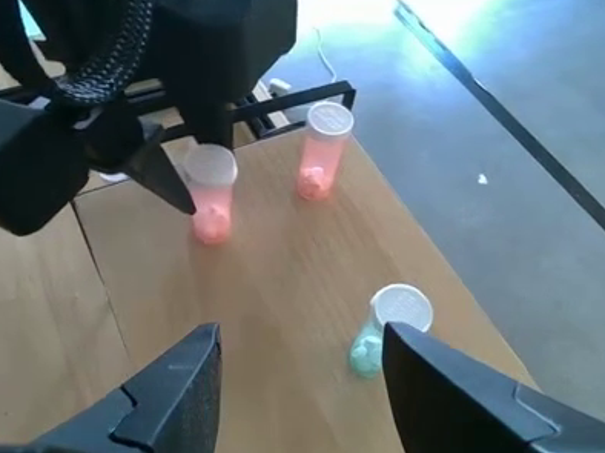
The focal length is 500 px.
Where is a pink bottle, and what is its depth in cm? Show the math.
Pixel: (330, 117)
Opposite edges: (304, 145), (340, 157)
Apparent size = √((340 - 304)² + (157 - 145)²) = 38 px
Physical size ≈ 2.3 cm
Depth = focal length × physical size / apparent size = 500 × 2.3 / 38 = 30.3 cm
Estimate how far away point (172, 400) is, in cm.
6.9
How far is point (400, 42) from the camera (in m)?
2.072
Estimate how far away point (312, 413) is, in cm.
25.9
